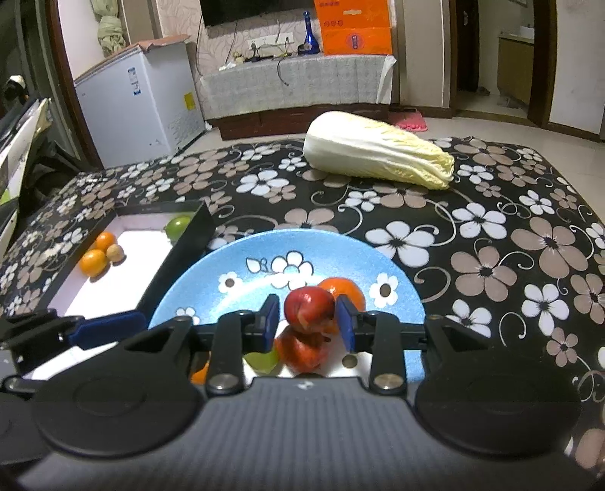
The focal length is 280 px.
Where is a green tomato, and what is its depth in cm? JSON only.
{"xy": [261, 362], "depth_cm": 17.3}
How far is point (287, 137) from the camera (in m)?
1.752
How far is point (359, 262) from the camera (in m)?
0.230
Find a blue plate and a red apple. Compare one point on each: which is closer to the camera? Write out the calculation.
Blue plate: pixel (236, 277), depth ~ 25.0 cm
Red apple: pixel (307, 306), depth ~ 13.3 cm
Comparison: 13.3 < 25.0
Closer: red apple
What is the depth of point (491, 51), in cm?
218.6
